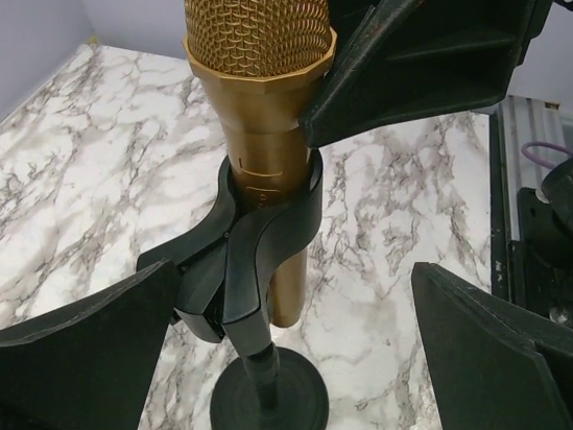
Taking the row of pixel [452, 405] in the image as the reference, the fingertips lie above it.
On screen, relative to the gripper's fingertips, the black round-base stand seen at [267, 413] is lower.
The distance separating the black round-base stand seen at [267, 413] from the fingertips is 0.27m.
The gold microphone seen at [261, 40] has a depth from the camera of 0.11m.
